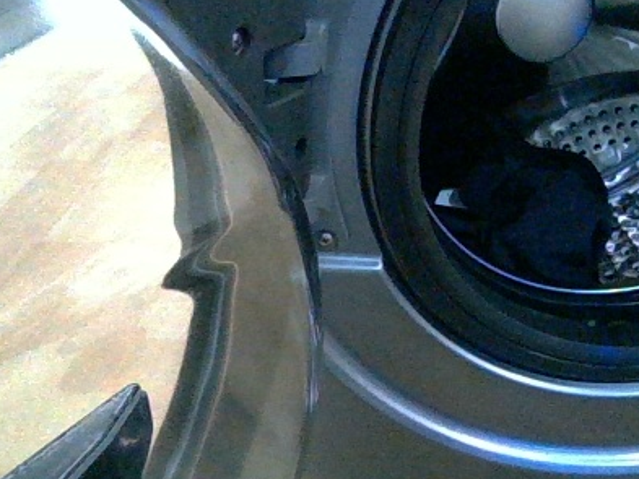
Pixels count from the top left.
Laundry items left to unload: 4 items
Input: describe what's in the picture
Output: A close-up of an open front-loading washing machine with dark fabric in its metal drum, a pale rounded object at the top, and a light wood-look floor to the left.
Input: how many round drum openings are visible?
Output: One
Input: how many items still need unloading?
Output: 4 items
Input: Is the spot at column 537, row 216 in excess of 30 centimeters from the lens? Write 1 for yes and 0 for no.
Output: 1
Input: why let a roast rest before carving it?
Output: Resting helps the meat hold on to its juices when it's cut.
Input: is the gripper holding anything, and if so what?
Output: Nothing that can be seen
